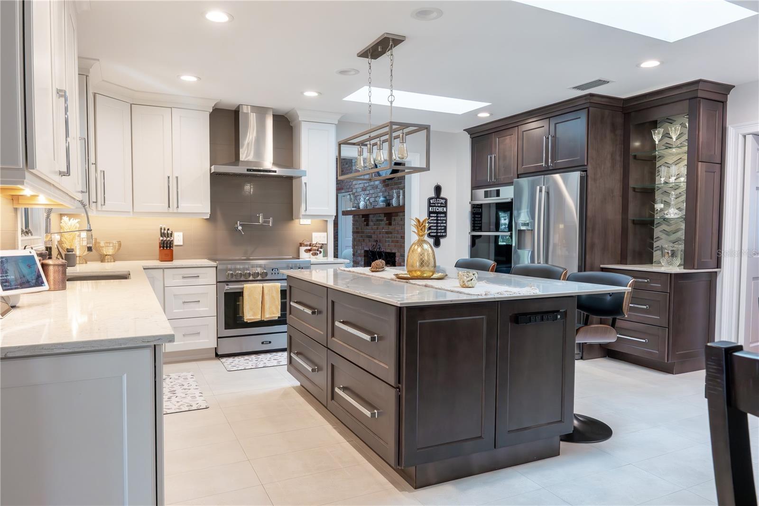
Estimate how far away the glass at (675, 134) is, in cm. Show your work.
Edge pixels: (672, 124), (674, 146)
Actual size ~ 20.0 cm
Apparent size = sqrt((674 - 672)**2 + (146 - 124)**2) = 22 px
Focal length ~ 530 px
Depth = focal length * actual size / apparent size = 530 * 20.0 / 22 = 481.8 cm
